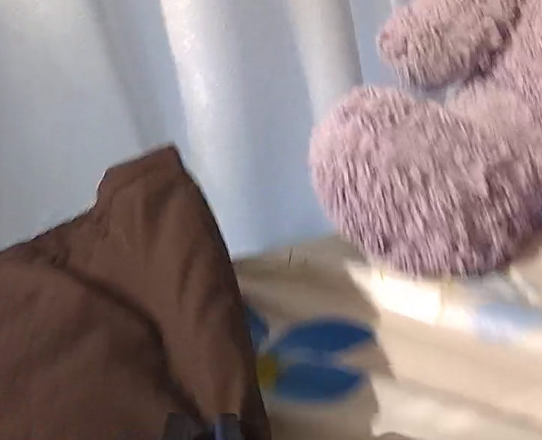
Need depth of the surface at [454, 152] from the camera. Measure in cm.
roughly 23.2 centimetres
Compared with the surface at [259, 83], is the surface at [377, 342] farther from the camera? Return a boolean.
false
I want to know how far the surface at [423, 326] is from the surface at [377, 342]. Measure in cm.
roughly 2.1 centimetres
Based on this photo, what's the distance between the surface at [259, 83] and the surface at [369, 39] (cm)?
roughly 7.9 centimetres
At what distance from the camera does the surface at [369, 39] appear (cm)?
roughly 35.1 centimetres
